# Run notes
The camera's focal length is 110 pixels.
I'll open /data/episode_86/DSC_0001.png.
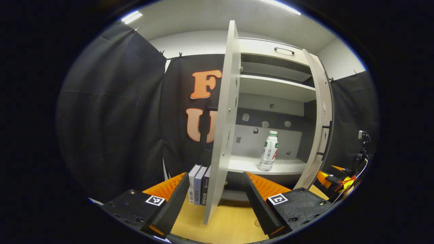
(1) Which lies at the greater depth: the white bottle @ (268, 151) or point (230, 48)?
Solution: white bottle @ (268, 151)
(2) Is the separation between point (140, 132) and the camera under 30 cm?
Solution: no
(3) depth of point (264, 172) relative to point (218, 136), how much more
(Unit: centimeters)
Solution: 21.6
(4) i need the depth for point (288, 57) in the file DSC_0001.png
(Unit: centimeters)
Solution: 36.2
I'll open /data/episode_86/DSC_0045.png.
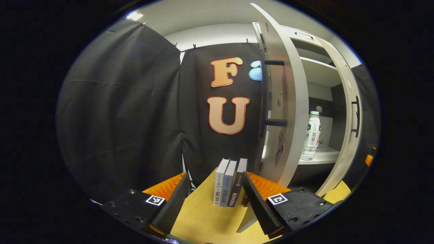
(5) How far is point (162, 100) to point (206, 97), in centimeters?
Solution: 35.9
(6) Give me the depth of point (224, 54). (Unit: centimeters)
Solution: 80.6
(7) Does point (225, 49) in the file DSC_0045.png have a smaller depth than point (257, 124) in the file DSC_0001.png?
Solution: no
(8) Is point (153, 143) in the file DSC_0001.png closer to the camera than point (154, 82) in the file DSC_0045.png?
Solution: no
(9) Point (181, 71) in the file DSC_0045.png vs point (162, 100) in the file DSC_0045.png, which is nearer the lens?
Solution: point (162, 100) in the file DSC_0045.png
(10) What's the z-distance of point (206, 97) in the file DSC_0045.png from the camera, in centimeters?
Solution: 87.6
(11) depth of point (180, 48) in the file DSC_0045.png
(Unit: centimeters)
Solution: 89.2
